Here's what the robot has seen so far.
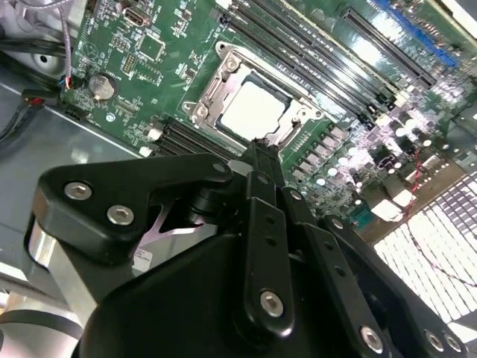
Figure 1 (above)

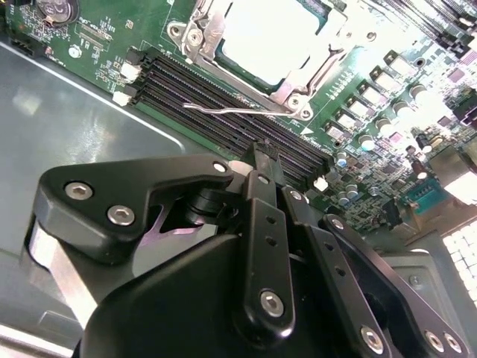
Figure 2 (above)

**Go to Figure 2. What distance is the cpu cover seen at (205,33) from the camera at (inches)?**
6.4 inches

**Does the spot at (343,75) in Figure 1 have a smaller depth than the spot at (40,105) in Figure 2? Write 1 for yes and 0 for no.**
0

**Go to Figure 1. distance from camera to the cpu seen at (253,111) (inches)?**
9.4 inches

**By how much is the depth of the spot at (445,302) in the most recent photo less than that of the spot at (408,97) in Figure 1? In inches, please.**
1.8 inches

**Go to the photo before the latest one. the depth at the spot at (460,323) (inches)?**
7.3 inches

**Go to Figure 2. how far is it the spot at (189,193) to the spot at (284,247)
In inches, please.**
1.6 inches

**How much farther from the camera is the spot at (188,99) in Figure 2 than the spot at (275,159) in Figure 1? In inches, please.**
1.5 inches

